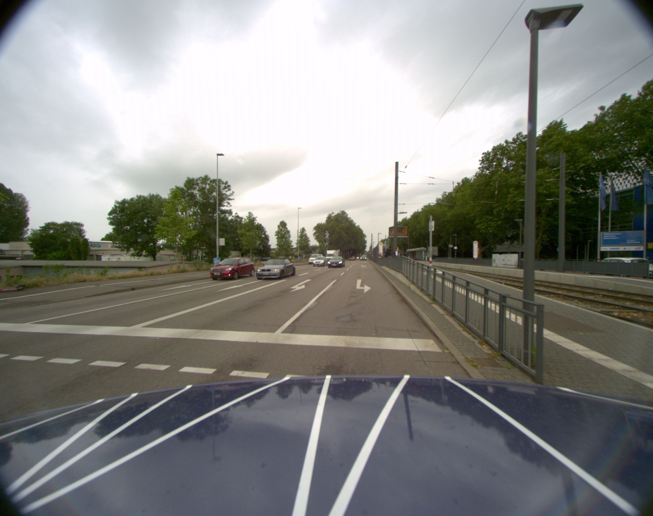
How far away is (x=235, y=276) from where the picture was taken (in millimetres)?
15488

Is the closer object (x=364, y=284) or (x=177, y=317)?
(x=177, y=317)

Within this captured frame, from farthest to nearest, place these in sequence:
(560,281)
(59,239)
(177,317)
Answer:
(59,239) → (560,281) → (177,317)

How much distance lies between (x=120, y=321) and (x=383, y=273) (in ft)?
52.1

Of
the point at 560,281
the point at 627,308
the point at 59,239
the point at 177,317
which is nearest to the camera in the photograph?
the point at 177,317

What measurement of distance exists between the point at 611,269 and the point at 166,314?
2282 centimetres

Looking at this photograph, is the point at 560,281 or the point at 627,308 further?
the point at 560,281

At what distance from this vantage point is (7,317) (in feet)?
22.7

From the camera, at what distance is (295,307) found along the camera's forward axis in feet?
24.4

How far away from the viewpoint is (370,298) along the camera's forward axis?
8.89 metres

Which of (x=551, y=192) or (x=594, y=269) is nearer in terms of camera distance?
(x=594, y=269)

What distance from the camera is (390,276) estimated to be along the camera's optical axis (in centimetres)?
1591

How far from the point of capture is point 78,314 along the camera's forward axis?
718 cm

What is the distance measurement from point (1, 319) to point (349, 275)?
52.9ft

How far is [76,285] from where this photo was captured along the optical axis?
12293 mm

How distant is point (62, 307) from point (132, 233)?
4187 centimetres

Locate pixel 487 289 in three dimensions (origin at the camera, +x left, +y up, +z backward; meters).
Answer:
(-6.05, -1.19, -8.60)

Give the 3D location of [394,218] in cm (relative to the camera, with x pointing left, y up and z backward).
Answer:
(-550, 311, -1851)

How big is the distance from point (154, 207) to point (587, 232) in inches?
3631

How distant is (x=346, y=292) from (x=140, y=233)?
4748 cm

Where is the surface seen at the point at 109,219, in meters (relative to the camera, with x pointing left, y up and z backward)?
(38.15, 6.71, -41.32)

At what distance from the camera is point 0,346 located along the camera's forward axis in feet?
15.1

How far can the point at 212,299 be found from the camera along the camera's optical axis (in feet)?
30.2
